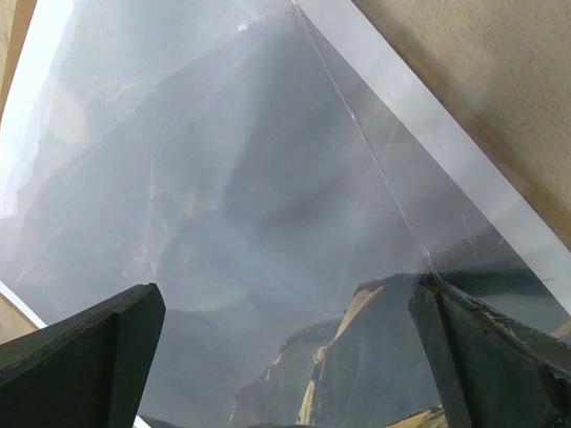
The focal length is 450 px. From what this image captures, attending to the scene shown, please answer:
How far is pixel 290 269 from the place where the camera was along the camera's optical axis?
0.176m

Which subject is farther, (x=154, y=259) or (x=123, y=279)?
(x=123, y=279)

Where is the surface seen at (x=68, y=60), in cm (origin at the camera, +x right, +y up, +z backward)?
(-8.2, 5.8, -17.7)

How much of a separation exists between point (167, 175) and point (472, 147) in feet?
0.381

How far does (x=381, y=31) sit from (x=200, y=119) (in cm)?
7.1

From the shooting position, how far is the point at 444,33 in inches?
4.35

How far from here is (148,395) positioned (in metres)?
0.293

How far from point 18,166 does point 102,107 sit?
0.080 m

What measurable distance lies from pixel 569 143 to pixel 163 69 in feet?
0.418

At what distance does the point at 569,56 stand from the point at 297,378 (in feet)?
0.552

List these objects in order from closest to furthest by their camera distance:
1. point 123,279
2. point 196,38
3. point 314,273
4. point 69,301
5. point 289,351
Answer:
point 196,38, point 314,273, point 289,351, point 123,279, point 69,301

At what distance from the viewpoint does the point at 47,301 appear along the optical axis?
294 millimetres

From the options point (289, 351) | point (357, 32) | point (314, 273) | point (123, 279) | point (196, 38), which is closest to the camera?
point (357, 32)

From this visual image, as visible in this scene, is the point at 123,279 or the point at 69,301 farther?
the point at 69,301

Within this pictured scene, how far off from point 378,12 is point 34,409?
116 millimetres

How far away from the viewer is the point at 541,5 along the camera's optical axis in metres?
0.098

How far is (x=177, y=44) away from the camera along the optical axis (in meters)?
0.150

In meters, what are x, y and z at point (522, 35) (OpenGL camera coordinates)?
(0.056, 0.042, -0.103)

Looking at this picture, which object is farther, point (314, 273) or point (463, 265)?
point (314, 273)

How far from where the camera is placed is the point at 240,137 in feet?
0.512

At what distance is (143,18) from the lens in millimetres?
151

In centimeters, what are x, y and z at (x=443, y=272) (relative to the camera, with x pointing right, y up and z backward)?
(5.2, -1.9, -14.4)

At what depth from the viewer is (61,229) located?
0.242 metres
